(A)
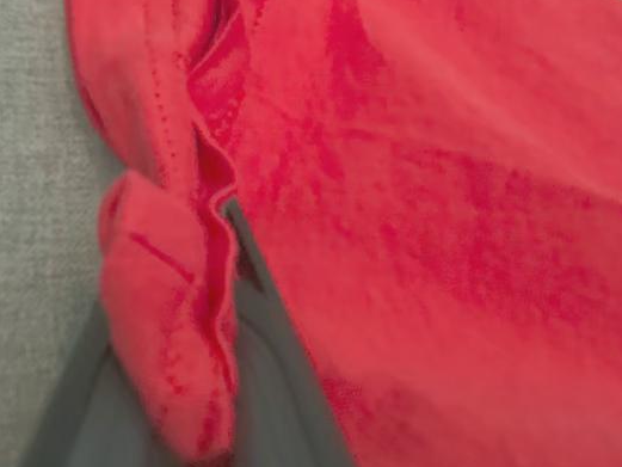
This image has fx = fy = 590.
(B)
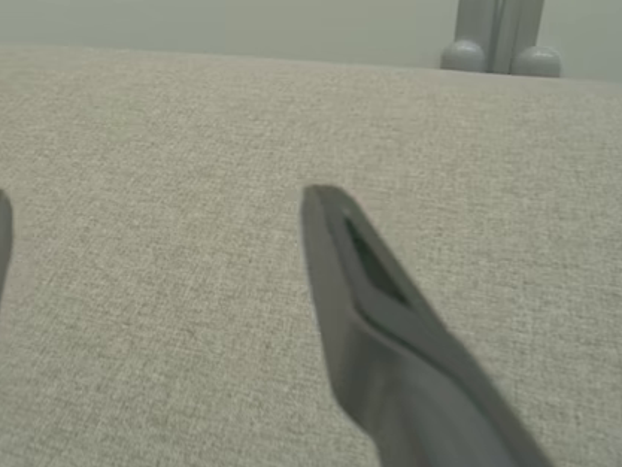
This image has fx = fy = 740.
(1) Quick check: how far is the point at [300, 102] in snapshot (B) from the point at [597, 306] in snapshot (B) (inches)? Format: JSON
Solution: {"value_in": 7.0}
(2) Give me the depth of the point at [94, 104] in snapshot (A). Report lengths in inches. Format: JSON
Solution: {"value_in": 3.8}
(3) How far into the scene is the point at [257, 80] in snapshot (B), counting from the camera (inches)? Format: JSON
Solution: {"value_in": 16.4}
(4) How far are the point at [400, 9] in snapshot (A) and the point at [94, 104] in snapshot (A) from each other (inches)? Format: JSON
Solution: {"value_in": 3.0}
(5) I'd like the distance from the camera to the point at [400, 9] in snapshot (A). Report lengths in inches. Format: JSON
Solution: {"value_in": 5.5}
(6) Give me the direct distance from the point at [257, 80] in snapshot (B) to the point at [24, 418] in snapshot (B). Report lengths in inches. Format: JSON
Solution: {"value_in": 9.9}
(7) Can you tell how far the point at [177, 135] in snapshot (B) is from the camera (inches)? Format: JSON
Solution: {"value_in": 13.9}
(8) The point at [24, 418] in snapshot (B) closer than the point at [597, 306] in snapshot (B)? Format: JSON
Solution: {"value": true}
